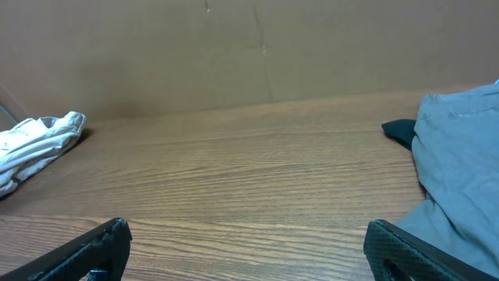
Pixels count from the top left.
TCP lateral offset to the grey cloth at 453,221: right: 200mm
forward distance from fingertips along the gripper's axis to the grey cloth: 119mm
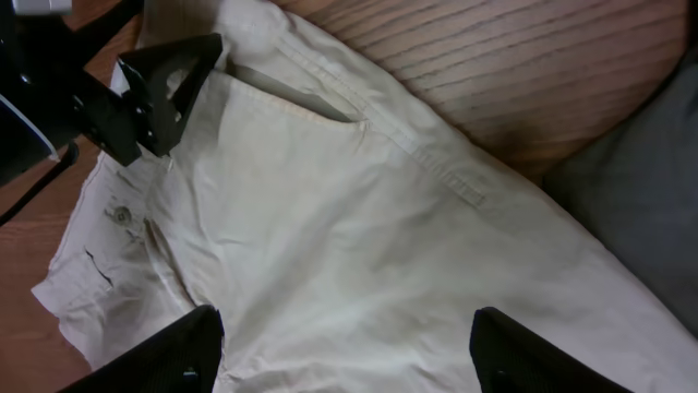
TCP lateral offset to the grey cloth at 624,186: right: 153mm
forward distance from fingertips along the gripper's axis to the beige cloth at 347,228: 155mm
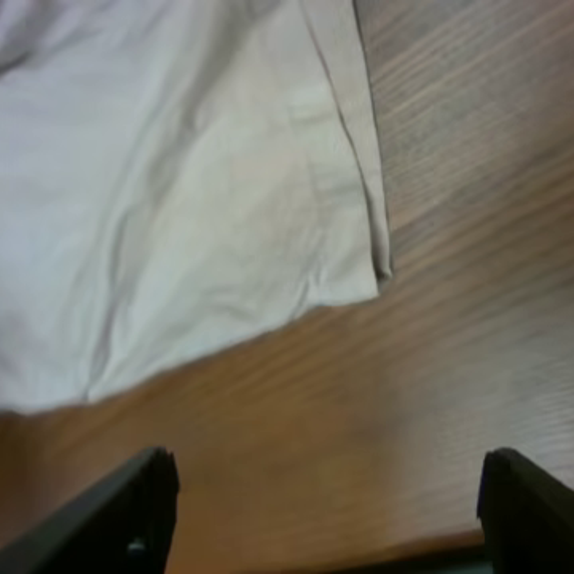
TCP lateral offset to the beige cloth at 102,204: left: 144mm
forward distance from fingertips along the gripper's axis to the beige cloth: 246mm
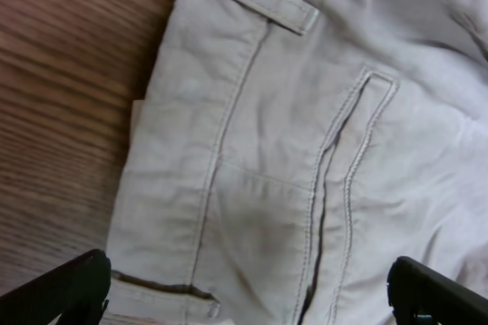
TCP lateral offset to the beige cloth at 336,151: right: 54mm
forward distance from fingertips along the gripper's axis to the beige cloth at 336,151: 100mm
